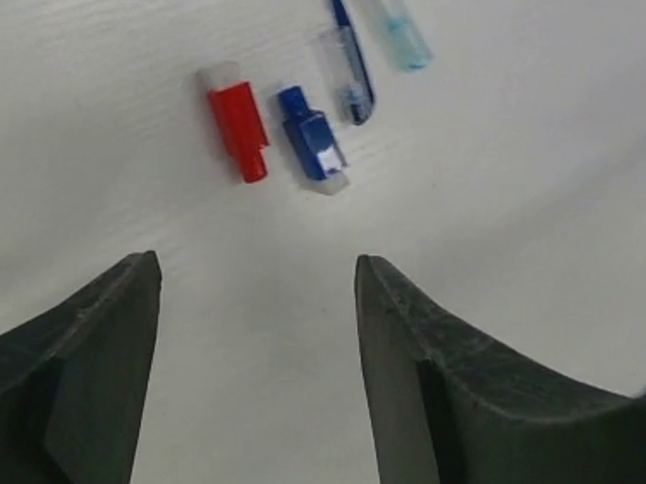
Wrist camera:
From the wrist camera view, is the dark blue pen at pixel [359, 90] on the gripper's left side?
No
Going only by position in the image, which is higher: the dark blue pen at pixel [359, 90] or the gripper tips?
The dark blue pen at pixel [359, 90]
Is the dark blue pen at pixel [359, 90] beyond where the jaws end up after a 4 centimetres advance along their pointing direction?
Yes
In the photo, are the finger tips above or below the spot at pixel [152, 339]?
Above
